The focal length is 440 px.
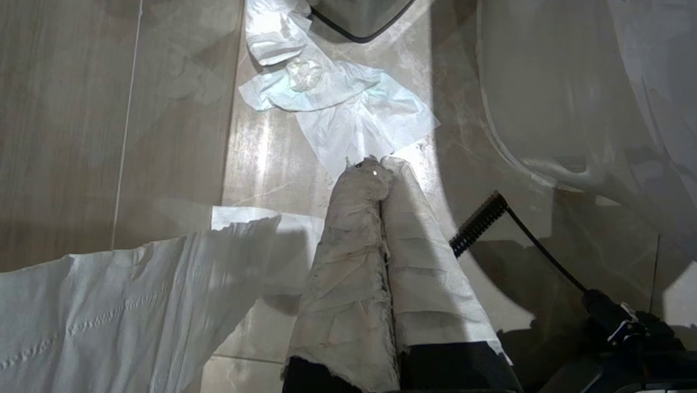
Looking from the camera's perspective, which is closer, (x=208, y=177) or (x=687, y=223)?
(x=687, y=223)

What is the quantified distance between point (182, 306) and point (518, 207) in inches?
20.16

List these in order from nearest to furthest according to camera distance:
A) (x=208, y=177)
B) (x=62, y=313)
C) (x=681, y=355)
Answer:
1. (x=62, y=313)
2. (x=681, y=355)
3. (x=208, y=177)

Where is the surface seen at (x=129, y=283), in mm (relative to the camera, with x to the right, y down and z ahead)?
(-79, 31, 154)

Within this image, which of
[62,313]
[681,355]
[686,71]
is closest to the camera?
[62,313]

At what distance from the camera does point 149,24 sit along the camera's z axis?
1.143ft

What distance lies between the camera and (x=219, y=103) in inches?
21.85

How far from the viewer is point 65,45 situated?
25.1cm

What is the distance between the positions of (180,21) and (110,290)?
344mm

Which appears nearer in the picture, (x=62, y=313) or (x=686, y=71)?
(x=62, y=313)

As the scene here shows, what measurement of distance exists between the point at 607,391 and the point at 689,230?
16.9cm

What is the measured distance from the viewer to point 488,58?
0.596m

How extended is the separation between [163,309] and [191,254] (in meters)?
0.032

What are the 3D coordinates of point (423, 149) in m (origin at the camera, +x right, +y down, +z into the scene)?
(0.104, -0.064, 0.616)

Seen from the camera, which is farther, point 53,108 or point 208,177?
point 208,177

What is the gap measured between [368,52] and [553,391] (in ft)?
1.528

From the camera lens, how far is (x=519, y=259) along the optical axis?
0.615 metres

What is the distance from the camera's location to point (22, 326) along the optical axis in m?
0.102

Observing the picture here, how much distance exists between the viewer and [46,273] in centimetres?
10.8

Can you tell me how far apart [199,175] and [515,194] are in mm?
422

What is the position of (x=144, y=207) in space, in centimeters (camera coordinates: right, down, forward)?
(-17.9, 1.0, 38.0)

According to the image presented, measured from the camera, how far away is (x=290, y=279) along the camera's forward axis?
0.592 meters

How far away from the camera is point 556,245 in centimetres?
61.7
